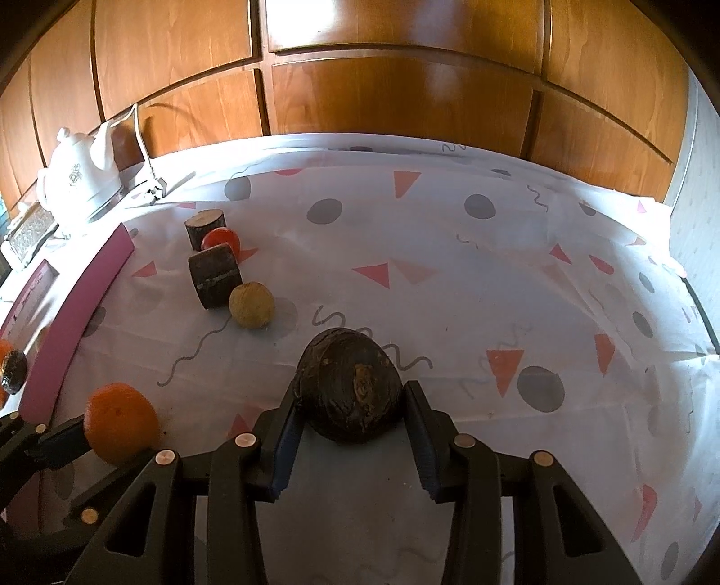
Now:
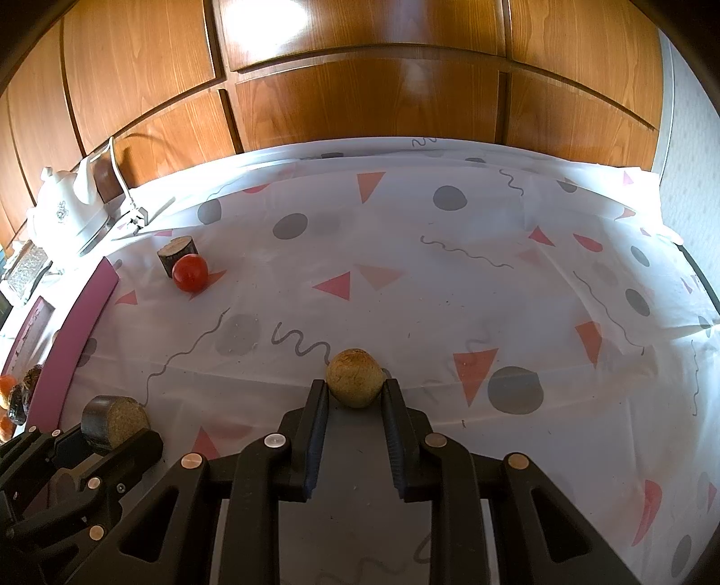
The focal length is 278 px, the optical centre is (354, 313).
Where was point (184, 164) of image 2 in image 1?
[207, 140]
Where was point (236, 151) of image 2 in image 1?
[264, 133]
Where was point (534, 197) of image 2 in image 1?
[556, 214]
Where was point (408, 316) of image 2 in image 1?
[446, 312]
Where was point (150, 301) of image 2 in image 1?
[172, 273]
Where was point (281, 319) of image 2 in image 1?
[320, 303]
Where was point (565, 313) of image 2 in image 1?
[581, 325]
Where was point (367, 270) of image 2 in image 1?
[404, 265]
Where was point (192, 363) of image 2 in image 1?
[222, 340]
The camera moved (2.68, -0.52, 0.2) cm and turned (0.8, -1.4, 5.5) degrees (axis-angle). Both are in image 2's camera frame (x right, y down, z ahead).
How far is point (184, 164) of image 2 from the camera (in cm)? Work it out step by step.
Same point in image 1: (207, 140)
Lens distortion: too large to triangulate
Depth by eye ≈ 35.1 cm
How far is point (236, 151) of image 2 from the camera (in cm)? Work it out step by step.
Same point in image 1: (264, 133)
Lens distortion: too large to triangulate
Depth by eye ≈ 34.7 cm
